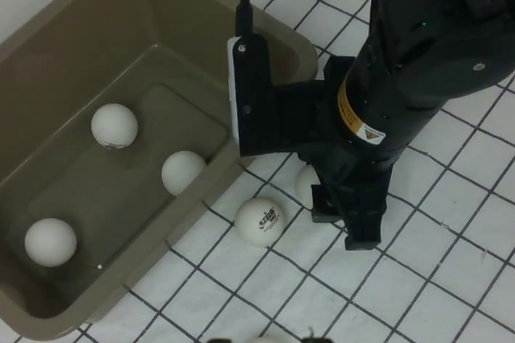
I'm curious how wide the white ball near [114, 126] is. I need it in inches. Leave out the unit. 1.5
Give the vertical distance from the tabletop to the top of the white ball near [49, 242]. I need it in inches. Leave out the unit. 1.6
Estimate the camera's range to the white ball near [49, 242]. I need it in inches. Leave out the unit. 20.3
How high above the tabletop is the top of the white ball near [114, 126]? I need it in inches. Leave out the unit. 1.5
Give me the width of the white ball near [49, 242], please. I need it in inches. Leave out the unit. 1.6
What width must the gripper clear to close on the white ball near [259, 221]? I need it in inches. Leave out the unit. 1.5
